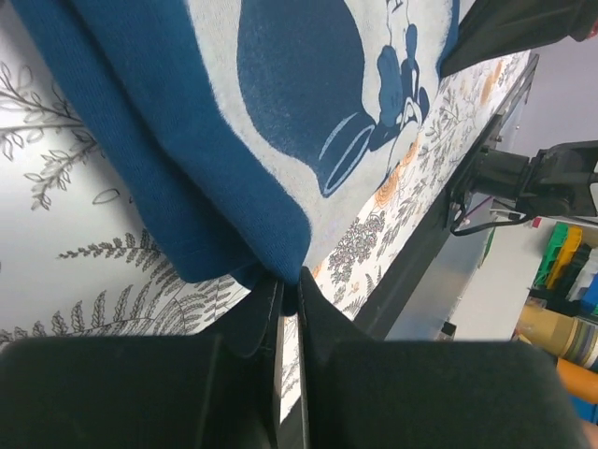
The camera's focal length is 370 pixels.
Compute the depth of point [26, 56] in camera coordinates.
Options: 0.05 m | 0.15 m | 0.09 m | 0.03 m
0.09 m
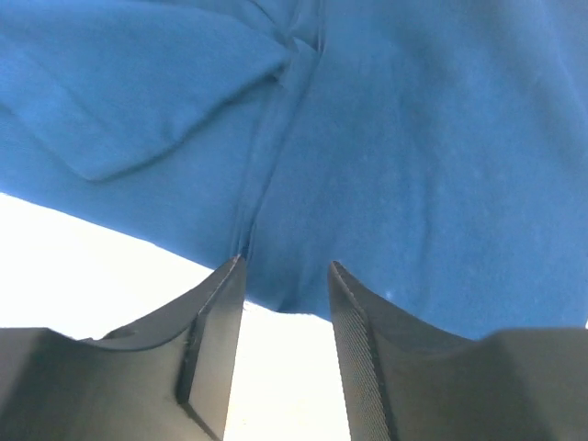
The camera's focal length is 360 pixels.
Compute the depth of point [205, 171] in camera coordinates.
Options: 0.17 m | 0.12 m | 0.26 m
0.17 m
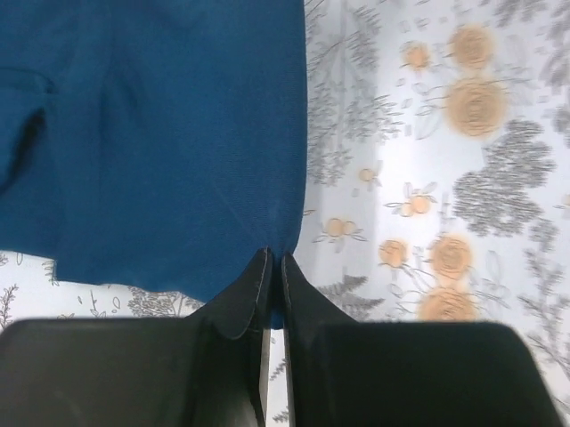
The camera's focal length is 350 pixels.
Compute the depth of point [383, 190] in camera coordinates.
Options: 0.17 m | 0.12 m | 0.24 m
0.24 m
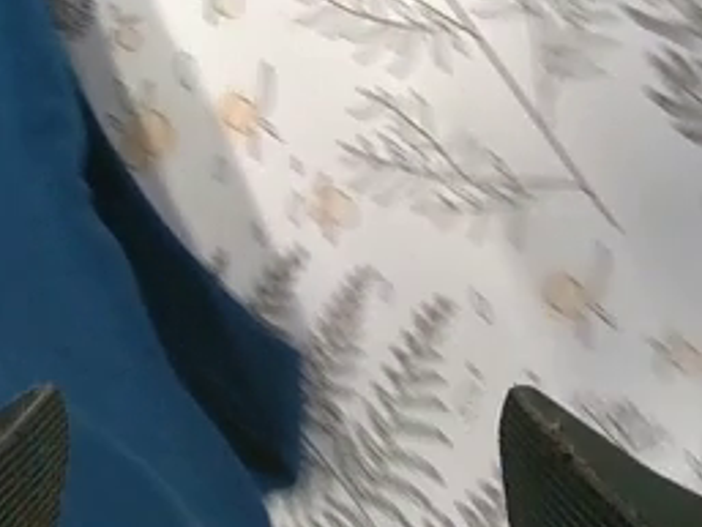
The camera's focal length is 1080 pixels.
Compute the depth of point [260, 279] in camera coordinates.
Options: 0.07 m | 0.26 m | 0.11 m | 0.17 m
0.26 m
